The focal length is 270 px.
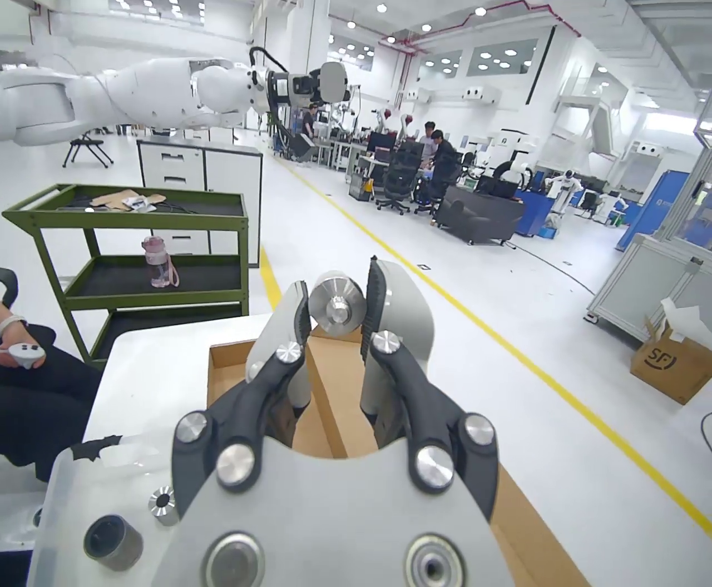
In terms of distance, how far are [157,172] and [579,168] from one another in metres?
7.47

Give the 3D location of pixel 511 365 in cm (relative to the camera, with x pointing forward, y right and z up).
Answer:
(156.8, 100.4, -50.2)

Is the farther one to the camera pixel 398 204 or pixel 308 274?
pixel 398 204

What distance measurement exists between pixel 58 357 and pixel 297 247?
1.96 meters

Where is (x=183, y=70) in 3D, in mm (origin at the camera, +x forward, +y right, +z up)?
(454, -292, 383)

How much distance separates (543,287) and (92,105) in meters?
3.30

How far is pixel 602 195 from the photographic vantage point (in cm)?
539.6

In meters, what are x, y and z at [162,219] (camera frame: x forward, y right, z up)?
(0.855, -0.600, 0.208)

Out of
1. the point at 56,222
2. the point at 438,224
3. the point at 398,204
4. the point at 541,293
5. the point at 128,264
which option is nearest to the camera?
the point at 56,222

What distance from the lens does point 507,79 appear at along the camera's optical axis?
5200 mm

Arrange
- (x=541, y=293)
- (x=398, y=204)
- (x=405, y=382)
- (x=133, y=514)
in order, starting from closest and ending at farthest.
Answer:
(x=405, y=382) < (x=133, y=514) < (x=541, y=293) < (x=398, y=204)

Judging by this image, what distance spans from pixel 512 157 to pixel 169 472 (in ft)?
12.84

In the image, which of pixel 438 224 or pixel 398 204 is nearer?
pixel 438 224

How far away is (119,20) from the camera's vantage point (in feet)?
15.39

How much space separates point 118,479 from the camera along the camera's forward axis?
395 millimetres

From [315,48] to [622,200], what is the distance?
276.61 inches

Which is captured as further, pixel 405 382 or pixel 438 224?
pixel 438 224

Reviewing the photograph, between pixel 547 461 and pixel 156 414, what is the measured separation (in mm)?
1475

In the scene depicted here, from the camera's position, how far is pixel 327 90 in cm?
45.1

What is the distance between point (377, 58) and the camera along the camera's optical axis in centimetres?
612.3

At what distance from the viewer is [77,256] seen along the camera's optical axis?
1.88 metres

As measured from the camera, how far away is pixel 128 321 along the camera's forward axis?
123.5cm

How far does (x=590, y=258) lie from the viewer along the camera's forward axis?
3638mm
